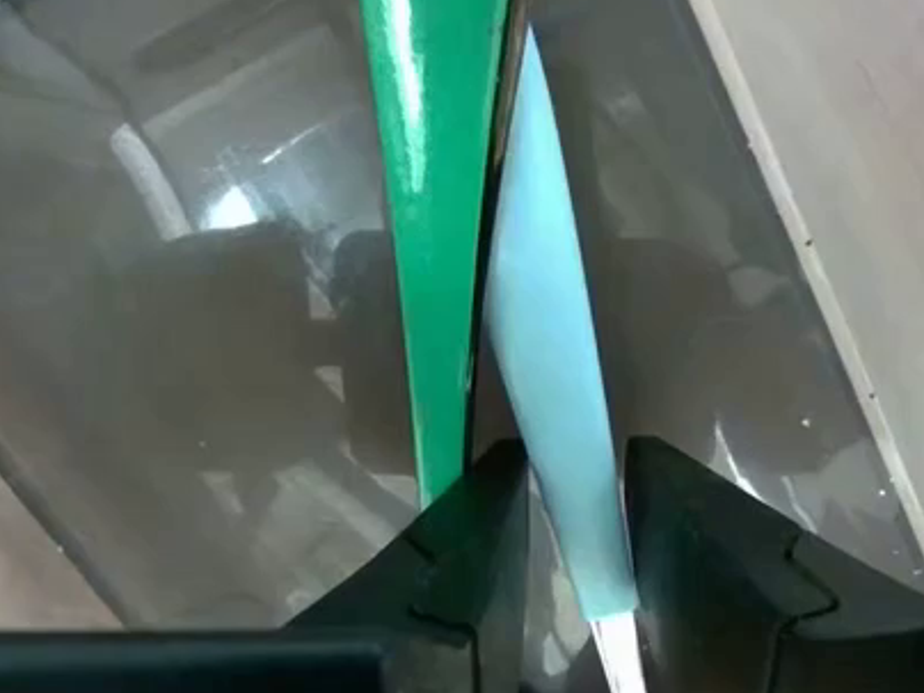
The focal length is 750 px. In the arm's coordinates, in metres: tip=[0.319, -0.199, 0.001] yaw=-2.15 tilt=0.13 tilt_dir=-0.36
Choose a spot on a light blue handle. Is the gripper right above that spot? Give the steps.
Light blue handle: pixel (543, 380)
Going straight down, the gripper lands at: (593, 481)
Offset right in the image ≈ -0.008 m
Offset up in the image ≈ 0.019 m
Image right, in the arm's axes = (cos(yaw), sin(yaw)) = (cos(-2.15), sin(-2.15)) = (-0.547, -0.837)
Image up, in the arm's axes = (-sin(yaw), cos(yaw)) = (0.837, -0.547)
Move = offset right × image right + offset up × image up = -0.008 × (-0.547, -0.837) + 0.019 × (0.837, -0.547) = (0.020, -0.004) m
Goal = tip + move = (0.319, -0.199) + (0.020, -0.004) = (0.339, -0.203) m
Distance to move = √(0.020² + (-0.004)²) = 0.02040 m
Lined up (within 0.02 m)? 0.02040 ≥ 0.02, so no
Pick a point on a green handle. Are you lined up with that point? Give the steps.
Green handle: pixel (428, 197)
Going straight down, the gripper lands at: (593, 481)
Offset right in the image ≈ -0.020 m
Offset up in the image ≈ 0.041 m
Image right, in the arm's axes = (cos(yaw), sin(yaw)) = (cos(-2.15), sin(-2.15)) = (-0.547, -0.837)
Image up, in the arm's axes = (-sin(yaw), cos(yaw)) = (0.837, -0.547)
Move = offset right × image right + offset up × image up = -0.020 × (-0.547, -0.837) + 0.041 × (0.837, -0.547) = (0.045, -0.006) m
Goal = tip + move = (0.319, -0.199) + (0.045, -0.006) = (0.364, -0.205) m
Distance to move = √(0.045² + (-0.006)²) = 0.045 m
Lined up (within 0.02 m)? 0.045 ≥ 0.02, so no
